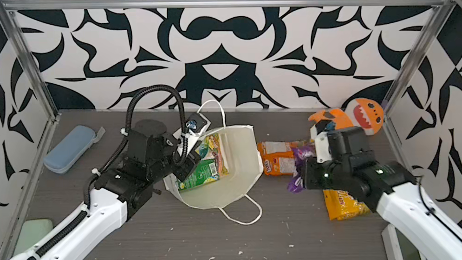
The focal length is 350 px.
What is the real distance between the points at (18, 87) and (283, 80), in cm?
84.9
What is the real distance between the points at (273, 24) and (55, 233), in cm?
84.1
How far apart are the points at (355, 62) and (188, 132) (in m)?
0.739
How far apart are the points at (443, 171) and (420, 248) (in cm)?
60.5
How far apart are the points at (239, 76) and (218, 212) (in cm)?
55.2
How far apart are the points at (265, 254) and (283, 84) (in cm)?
58.5
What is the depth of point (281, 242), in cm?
93.8
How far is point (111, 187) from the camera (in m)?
0.583
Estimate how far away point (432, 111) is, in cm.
103.3
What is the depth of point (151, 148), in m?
0.614
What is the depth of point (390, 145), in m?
1.178
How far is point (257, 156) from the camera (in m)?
0.835
